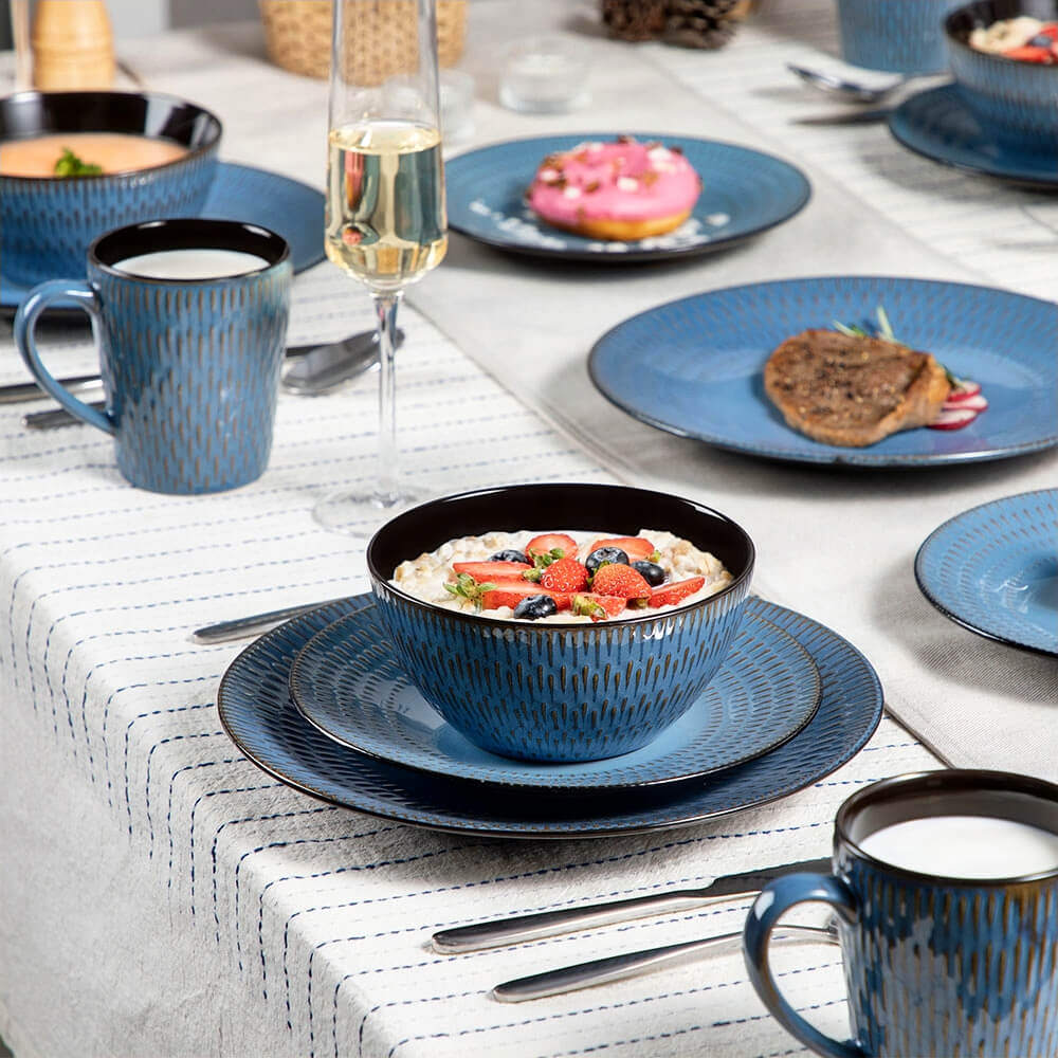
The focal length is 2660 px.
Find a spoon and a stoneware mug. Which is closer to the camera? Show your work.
Spoon: pixel (295, 376), depth: about 142.4 cm
Stoneware mug: pixel (180, 348), depth: about 124.4 cm
Depths: 124.4 < 142.4
Closer: stoneware mug
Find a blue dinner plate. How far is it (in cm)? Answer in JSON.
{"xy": [534, 813], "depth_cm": 97.9}
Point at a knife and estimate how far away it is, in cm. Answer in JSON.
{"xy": [612, 910], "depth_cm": 94.4}
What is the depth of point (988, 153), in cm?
175.4
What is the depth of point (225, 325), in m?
1.246
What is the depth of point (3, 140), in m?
1.561
